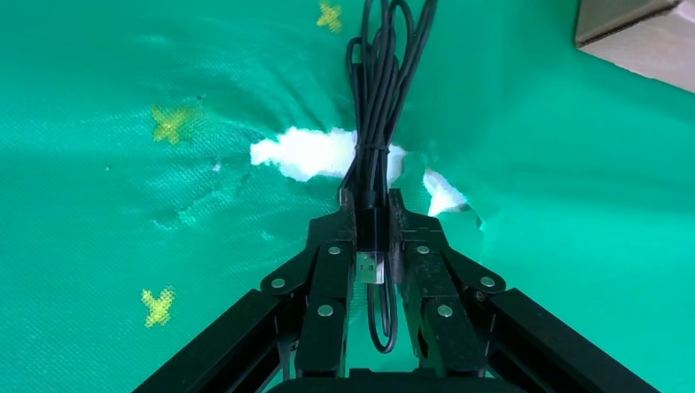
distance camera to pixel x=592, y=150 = 14.3 centimetres
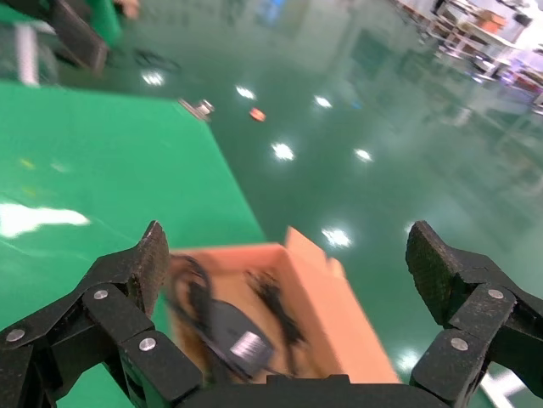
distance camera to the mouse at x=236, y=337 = 44.9 centimetres
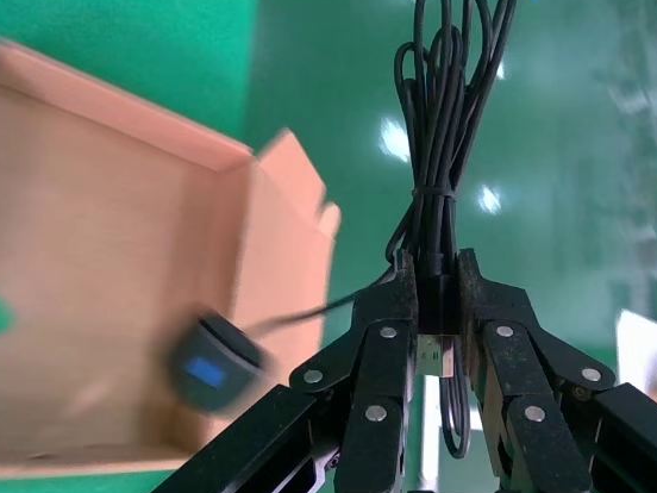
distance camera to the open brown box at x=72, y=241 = 38.2 centimetres
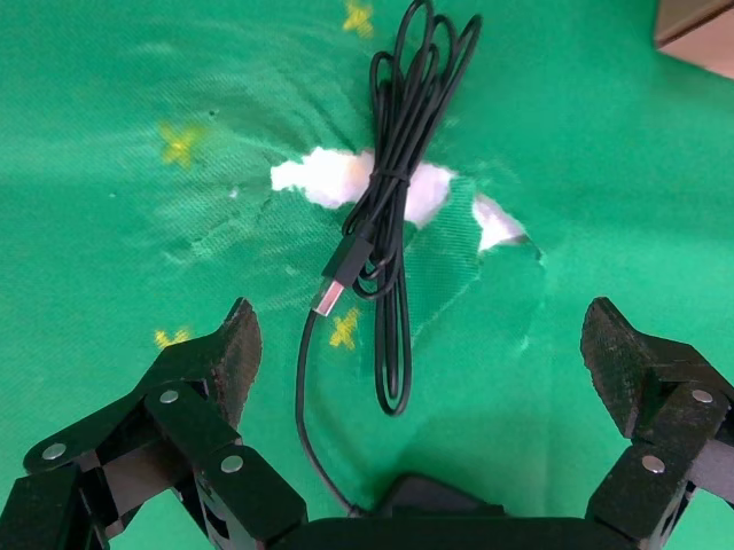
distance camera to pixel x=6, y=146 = 15.8 centimetres
